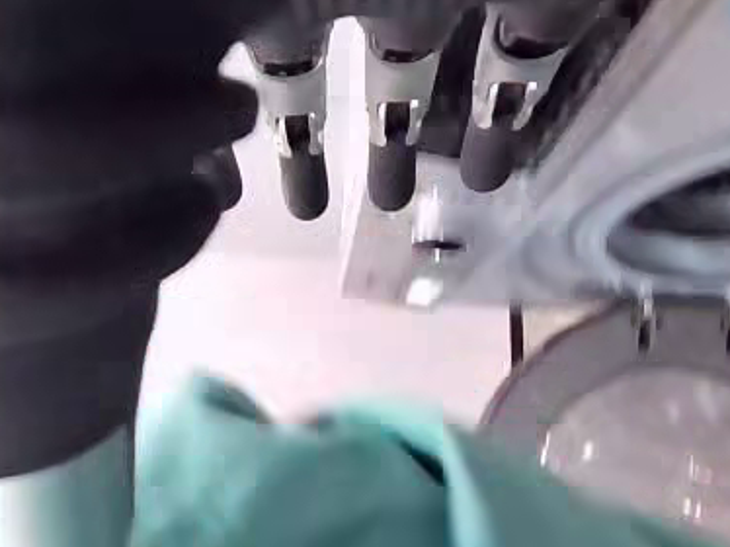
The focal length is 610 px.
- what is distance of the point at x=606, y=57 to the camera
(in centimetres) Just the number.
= 28.0
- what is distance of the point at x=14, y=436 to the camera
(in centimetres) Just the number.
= 6.8
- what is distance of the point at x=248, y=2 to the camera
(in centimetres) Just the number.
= 6.3
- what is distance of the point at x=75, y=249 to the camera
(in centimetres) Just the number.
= 5.9
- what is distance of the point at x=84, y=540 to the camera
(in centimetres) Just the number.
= 8.1
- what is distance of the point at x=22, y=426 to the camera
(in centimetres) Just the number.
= 6.8
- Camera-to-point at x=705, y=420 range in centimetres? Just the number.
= 59.2
